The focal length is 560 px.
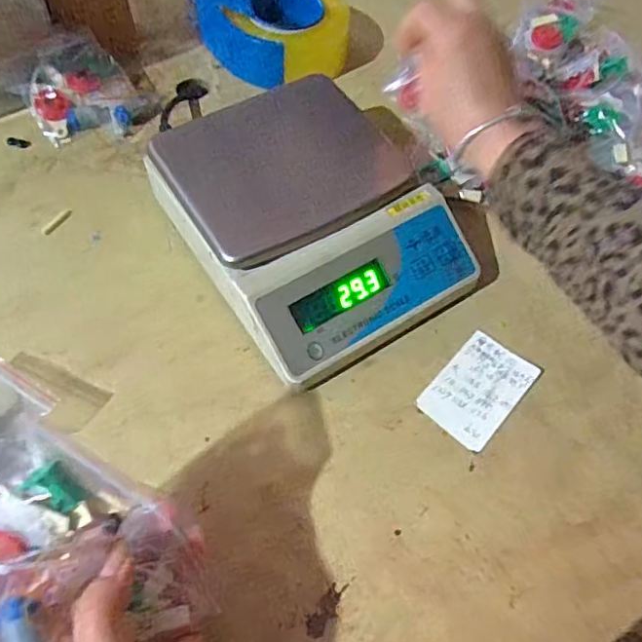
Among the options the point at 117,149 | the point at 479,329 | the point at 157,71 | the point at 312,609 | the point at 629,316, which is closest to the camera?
the point at 629,316

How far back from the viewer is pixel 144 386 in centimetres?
43.0

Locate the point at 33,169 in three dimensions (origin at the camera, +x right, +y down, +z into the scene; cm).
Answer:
(-27.7, -14.6, 54.1)

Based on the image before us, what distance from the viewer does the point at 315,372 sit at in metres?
0.413

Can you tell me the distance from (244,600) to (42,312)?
0.281m

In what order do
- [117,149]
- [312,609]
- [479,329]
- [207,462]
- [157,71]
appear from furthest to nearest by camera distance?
[157,71]
[117,149]
[479,329]
[207,462]
[312,609]

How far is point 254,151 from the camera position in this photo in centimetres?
46.2

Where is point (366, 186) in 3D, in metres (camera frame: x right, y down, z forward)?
(0.038, -0.111, 0.463)

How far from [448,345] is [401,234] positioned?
9.9 centimetres

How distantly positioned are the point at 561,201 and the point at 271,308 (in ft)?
0.677

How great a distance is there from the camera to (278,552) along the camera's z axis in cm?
36.9

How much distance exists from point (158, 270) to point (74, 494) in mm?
248

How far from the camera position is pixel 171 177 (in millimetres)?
451

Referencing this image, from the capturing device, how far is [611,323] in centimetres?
33.9

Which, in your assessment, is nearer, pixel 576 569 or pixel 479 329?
pixel 576 569

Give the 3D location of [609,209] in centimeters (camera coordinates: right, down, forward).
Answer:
(17.2, -6.6, 33.4)

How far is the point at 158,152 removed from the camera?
459mm

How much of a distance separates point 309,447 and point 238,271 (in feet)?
0.457

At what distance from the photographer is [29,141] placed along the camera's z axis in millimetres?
559

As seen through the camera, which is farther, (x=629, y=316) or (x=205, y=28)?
(x=205, y=28)

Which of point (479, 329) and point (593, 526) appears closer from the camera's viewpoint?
point (593, 526)

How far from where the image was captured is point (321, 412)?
1.383ft

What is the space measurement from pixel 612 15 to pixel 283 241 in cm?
53.9
